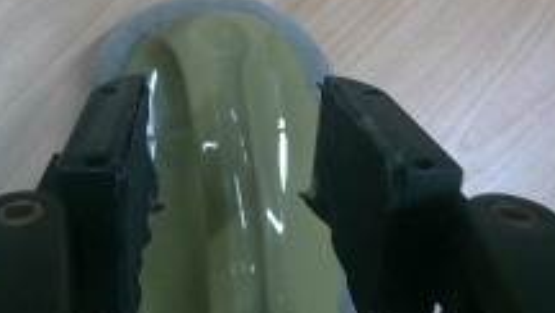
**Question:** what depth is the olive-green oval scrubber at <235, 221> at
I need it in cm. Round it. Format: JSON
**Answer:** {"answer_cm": 15}

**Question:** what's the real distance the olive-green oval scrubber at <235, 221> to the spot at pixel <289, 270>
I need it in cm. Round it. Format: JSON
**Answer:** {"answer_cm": 2}

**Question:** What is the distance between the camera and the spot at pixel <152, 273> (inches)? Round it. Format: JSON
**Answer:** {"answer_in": 6}

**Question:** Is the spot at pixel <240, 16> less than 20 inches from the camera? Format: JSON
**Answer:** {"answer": true}

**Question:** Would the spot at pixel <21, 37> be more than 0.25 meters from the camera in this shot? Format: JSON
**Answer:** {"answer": false}

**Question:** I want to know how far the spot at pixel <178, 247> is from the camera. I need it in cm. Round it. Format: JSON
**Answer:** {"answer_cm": 15}

